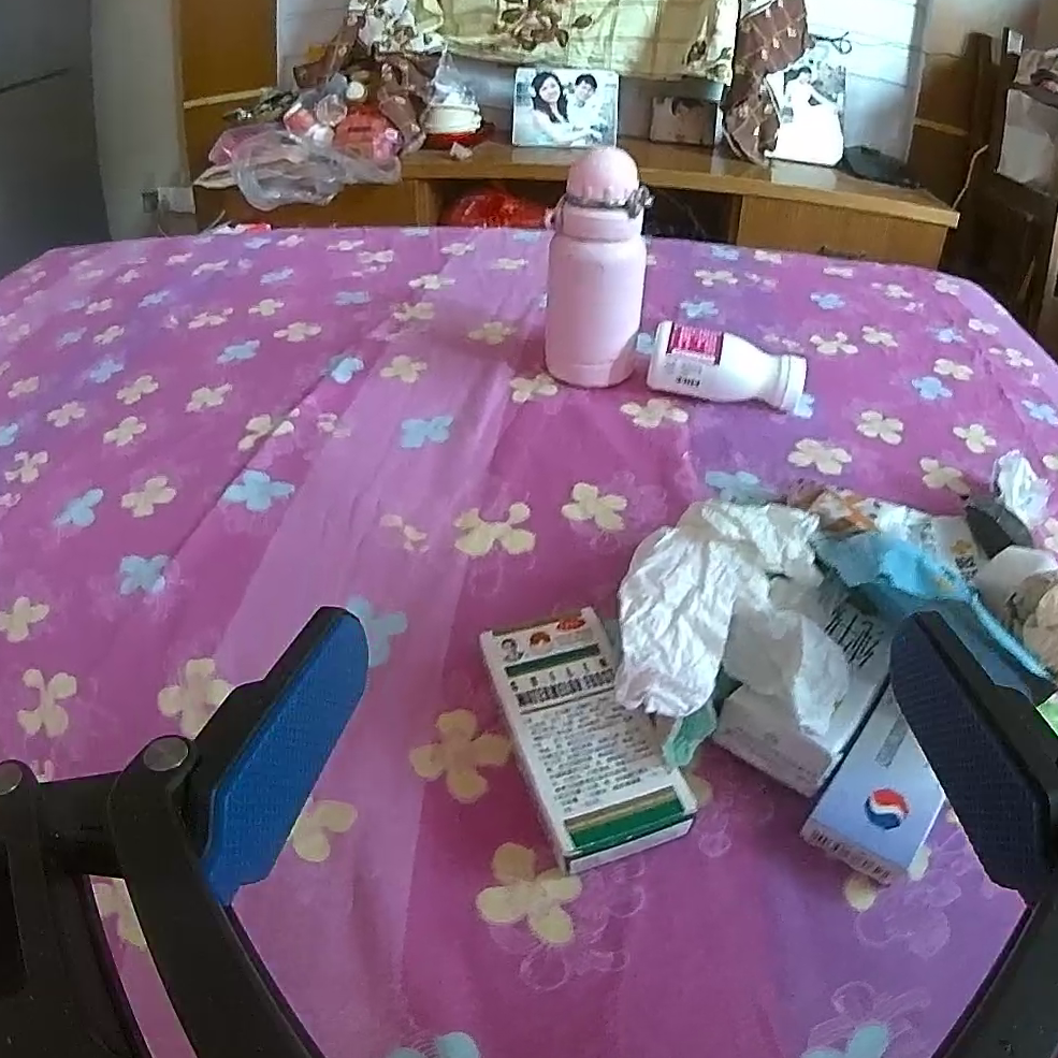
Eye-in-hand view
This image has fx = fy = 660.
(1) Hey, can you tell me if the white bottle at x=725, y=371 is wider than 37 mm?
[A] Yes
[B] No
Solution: A
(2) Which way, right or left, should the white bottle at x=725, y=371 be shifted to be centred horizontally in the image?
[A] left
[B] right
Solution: A
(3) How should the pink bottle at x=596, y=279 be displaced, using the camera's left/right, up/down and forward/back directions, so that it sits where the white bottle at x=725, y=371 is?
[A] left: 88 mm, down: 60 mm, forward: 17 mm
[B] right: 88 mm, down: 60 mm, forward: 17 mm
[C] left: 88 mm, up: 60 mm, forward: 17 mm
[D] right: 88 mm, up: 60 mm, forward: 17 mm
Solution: B
